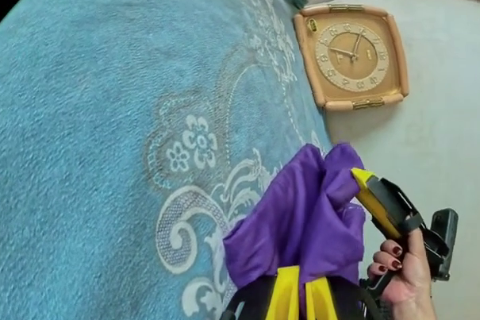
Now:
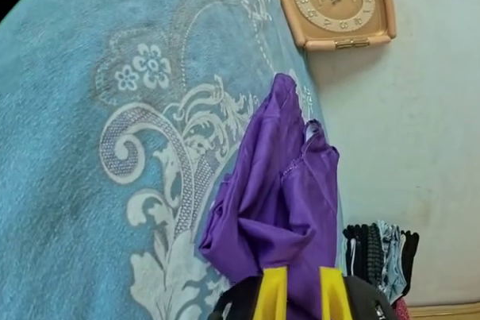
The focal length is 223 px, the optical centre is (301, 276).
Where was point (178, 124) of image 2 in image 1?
[224, 205]
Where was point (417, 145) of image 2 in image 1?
[428, 201]
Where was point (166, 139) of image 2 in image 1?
[214, 223]
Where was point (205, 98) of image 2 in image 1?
[246, 174]
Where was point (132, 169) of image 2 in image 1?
[186, 258]
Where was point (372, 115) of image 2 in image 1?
[386, 173]
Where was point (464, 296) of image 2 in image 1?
out of view
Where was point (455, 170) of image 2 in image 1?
[465, 223]
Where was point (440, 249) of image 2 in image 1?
[452, 301]
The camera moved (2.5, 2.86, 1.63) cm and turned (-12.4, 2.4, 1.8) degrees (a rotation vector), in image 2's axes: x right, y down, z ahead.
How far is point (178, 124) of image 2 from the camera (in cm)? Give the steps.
Same point in image 1: (224, 205)
Lens distortion: too large to triangulate
Estimated depth ≈ 13.4 cm
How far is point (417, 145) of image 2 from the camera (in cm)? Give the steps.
Same point in image 1: (428, 201)
Lens distortion: too large to triangulate
Estimated depth ≈ 86.3 cm
